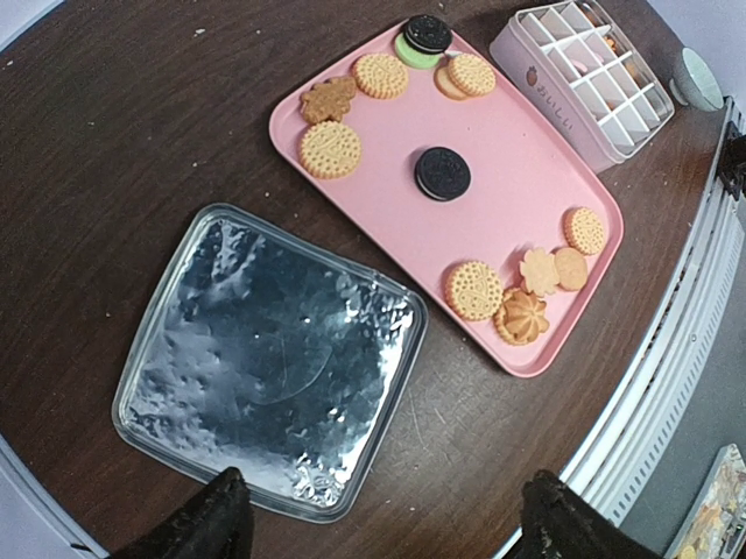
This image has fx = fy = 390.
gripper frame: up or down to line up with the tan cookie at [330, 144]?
up
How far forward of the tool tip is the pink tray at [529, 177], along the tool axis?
29.0 centimetres
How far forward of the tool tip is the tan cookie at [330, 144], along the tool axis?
23.8 centimetres
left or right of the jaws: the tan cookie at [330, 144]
left
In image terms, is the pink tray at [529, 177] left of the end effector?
no
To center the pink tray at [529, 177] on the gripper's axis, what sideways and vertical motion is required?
13.2 centimetres to the right, 4.4 centimetres up
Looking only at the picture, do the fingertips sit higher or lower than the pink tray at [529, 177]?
lower
